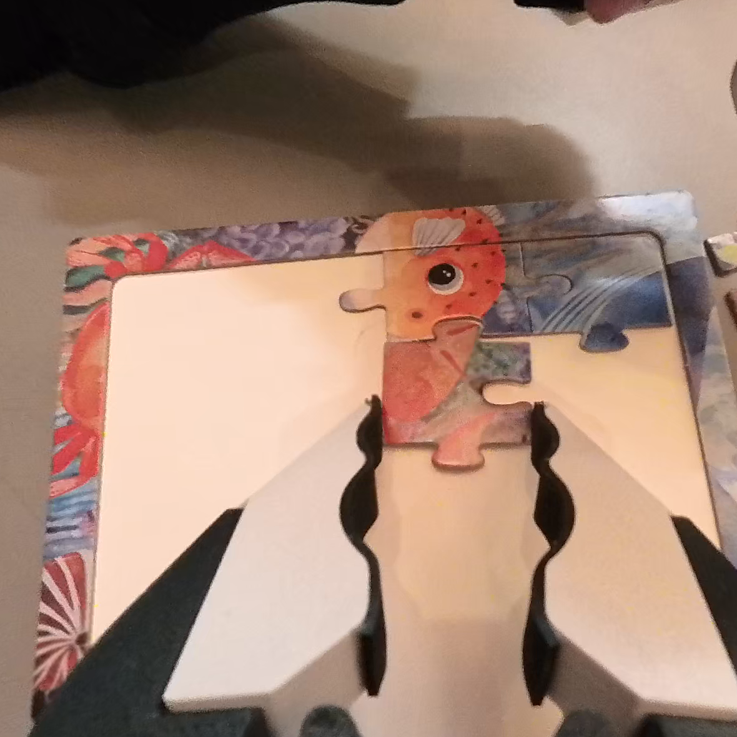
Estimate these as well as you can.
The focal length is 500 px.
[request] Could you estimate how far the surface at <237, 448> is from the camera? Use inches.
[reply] 6.5 inches
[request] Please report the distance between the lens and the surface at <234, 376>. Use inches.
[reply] 6.9 inches
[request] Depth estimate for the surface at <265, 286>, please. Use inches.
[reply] 7.3 inches
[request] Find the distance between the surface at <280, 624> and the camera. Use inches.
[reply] 2.8 inches
